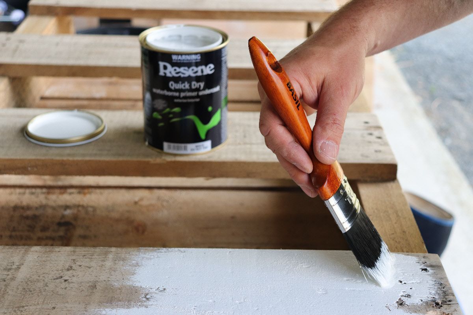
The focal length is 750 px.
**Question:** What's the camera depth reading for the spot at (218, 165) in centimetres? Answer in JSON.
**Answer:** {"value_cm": 81.1}

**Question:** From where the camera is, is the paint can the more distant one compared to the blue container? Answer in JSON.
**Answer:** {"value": false}

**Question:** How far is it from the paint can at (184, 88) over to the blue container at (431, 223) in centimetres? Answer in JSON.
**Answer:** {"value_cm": 37.6}

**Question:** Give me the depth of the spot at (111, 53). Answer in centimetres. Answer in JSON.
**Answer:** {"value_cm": 100.9}

